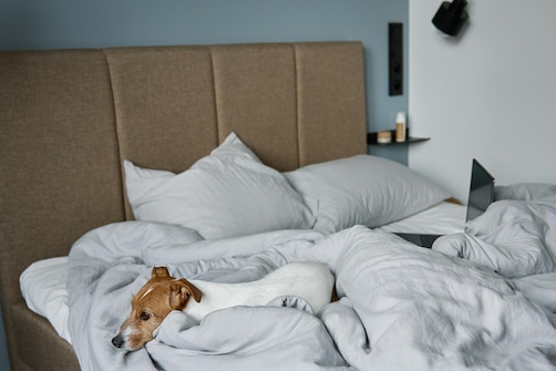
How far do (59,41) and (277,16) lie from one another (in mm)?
971

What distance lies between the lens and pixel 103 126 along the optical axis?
215 centimetres

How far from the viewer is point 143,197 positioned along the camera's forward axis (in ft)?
6.99

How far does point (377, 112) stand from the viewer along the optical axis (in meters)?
3.13

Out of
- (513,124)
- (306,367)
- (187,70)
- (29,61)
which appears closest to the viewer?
(306,367)

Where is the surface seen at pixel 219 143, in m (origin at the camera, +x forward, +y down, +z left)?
(2.46, -0.17, 0.23)

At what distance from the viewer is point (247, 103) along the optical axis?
2518 mm

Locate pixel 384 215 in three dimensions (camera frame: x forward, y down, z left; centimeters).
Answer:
(244, 12, -43)

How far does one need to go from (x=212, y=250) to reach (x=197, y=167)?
462 millimetres

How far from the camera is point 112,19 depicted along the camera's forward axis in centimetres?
223

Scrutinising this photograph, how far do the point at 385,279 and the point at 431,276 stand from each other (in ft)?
0.32

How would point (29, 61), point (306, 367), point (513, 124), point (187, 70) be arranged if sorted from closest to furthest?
point (306, 367), point (29, 61), point (187, 70), point (513, 124)

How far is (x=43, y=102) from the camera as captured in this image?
2.01 m

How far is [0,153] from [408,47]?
82.9 inches

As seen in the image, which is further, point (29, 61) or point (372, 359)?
point (29, 61)

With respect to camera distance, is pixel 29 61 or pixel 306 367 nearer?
pixel 306 367

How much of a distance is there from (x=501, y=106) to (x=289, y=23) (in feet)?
3.48

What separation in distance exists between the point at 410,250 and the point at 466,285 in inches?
6.2

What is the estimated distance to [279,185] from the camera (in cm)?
226

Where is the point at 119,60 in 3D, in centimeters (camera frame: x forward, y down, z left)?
(216, -44, 56)

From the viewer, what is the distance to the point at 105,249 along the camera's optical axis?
6.31 feet

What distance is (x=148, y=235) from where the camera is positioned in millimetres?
1915
